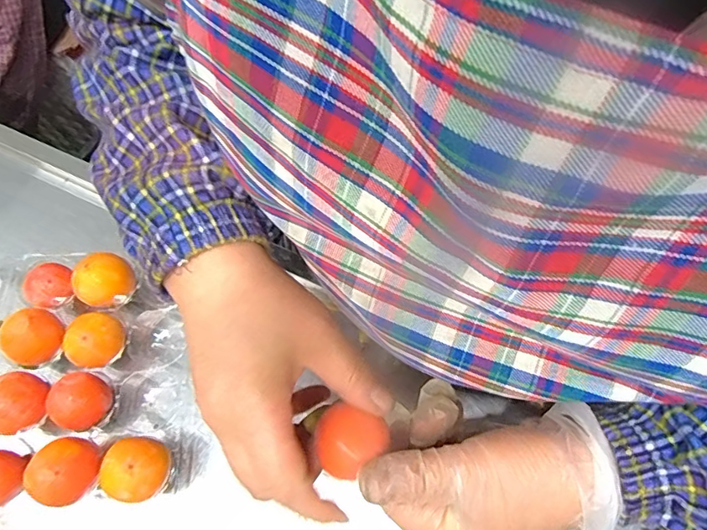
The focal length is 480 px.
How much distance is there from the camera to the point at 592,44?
0.092 meters

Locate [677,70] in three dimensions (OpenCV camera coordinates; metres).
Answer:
(0.062, -0.037, 0.089)

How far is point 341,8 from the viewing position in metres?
0.134

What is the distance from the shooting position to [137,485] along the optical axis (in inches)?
12.29

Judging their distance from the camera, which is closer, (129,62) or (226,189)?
(226,189)

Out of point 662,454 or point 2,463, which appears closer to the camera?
point 662,454

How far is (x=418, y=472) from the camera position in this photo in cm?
22.1

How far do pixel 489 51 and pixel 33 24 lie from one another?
906mm

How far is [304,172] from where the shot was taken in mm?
172

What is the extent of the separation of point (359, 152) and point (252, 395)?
12.2 centimetres

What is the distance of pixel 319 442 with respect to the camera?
0.241 metres

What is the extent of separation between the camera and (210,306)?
0.753 feet

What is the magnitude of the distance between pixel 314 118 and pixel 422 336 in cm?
11.9

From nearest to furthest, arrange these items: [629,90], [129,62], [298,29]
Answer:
[629,90] < [298,29] < [129,62]

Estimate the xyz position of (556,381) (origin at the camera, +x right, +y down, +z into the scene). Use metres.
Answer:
(0.093, 0.053, 0.216)

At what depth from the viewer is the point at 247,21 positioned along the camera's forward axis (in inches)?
5.85

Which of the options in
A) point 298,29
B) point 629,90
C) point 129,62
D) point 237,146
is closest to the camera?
point 629,90

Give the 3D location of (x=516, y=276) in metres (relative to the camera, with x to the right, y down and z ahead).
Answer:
(0.049, 0.003, 0.143)

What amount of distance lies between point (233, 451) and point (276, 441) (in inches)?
1.13

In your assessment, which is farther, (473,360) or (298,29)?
(473,360)

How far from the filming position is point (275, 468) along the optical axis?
21.2 cm

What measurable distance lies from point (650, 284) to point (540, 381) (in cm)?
9.1

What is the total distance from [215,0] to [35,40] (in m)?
0.831
